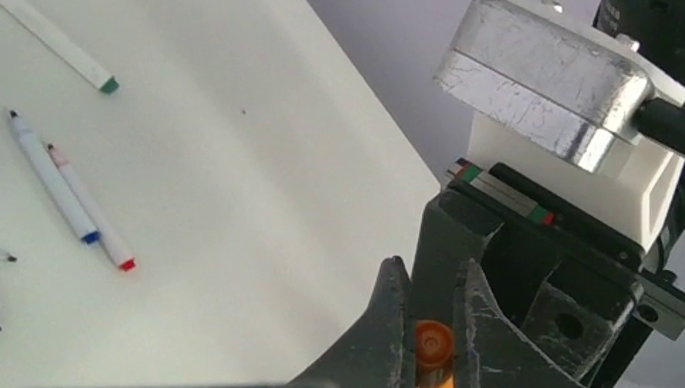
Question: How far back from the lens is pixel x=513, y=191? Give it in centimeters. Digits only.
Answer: 16.8

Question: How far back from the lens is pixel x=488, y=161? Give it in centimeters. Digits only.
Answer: 17.6

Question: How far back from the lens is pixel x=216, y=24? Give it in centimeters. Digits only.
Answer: 52.3

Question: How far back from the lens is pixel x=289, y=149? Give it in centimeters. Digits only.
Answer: 51.8

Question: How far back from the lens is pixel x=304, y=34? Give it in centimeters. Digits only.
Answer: 59.8

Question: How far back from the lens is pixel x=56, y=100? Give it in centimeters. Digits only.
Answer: 40.4

